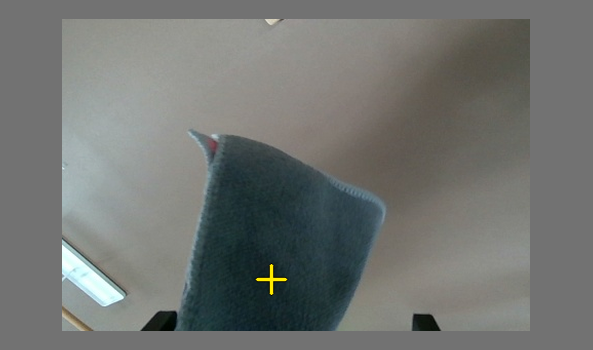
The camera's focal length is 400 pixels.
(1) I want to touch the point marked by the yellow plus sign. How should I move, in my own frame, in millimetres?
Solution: Left by 12 millimetres, then up by 16 millimetres, then forward by 4 millimetres
